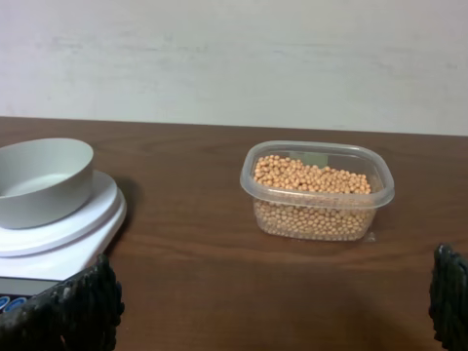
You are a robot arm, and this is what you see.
Query: In the photo, does the bowl seen at column 26, row 181 appear to the left of the hand?
[A] Yes
[B] No
Result: [A] Yes
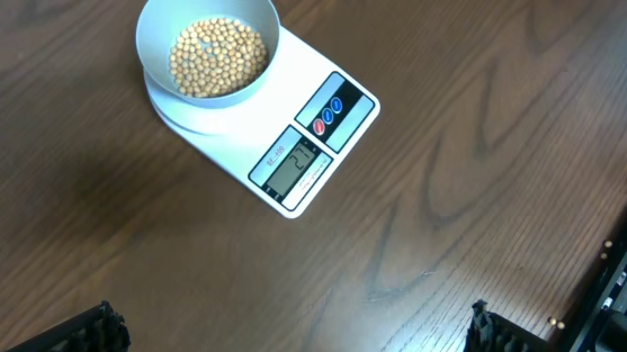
Query: In the photo, does the white scale seen at column 279, row 138 appear to the left of the hand?
[A] No
[B] Yes
Result: [B] Yes
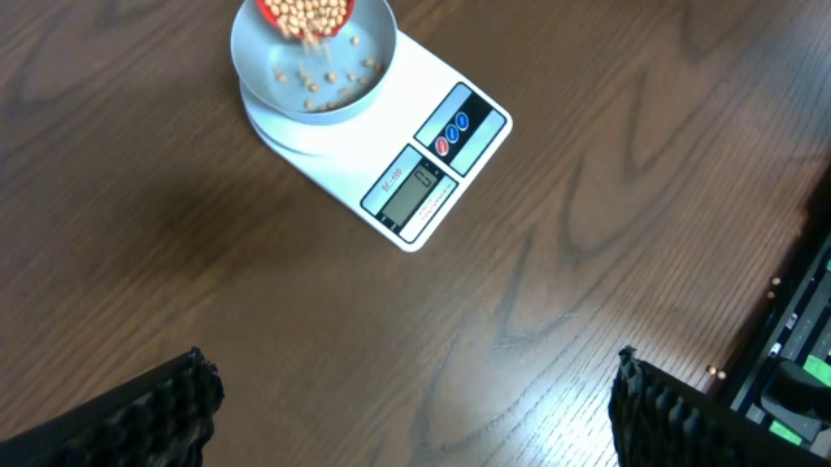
Query: In the photo, does the white scale seen at column 396, row 161 appear to the left of the hand?
[A] Yes
[B] No
Result: [A] Yes
